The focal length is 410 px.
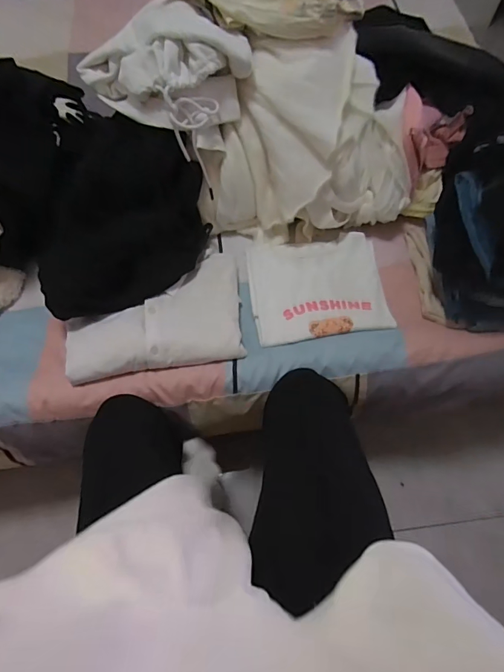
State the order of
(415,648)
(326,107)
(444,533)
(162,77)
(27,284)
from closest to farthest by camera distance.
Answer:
(415,648) → (162,77) → (326,107) → (27,284) → (444,533)

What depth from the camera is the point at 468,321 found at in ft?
2.327

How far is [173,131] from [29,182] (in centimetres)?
27.3

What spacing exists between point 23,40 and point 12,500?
1.278 metres

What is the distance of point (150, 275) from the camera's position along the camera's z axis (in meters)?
0.707

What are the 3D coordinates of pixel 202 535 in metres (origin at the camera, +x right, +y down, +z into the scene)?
(-0.058, 0.231, 0.476)

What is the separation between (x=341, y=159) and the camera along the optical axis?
2.398 ft

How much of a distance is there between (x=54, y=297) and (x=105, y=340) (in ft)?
0.369

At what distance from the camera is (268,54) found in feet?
2.163

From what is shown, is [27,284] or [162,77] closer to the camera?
[162,77]

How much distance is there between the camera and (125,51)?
2.116 feet

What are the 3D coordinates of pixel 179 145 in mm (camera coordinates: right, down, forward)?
(-121, -316, 681)

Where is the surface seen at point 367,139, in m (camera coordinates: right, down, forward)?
(0.207, -0.353, 0.735)

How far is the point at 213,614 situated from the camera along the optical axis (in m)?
0.356

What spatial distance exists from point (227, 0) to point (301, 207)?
1.081 ft

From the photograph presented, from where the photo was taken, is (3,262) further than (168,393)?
Yes

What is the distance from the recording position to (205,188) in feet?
2.486

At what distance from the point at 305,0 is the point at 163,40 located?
0.221 meters

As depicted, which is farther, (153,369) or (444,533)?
(444,533)

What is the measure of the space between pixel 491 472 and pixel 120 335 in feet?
3.040

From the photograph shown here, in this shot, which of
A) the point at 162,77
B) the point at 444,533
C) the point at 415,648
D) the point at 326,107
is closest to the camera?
the point at 415,648

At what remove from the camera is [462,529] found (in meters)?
0.963

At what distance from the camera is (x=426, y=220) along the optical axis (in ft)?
2.672
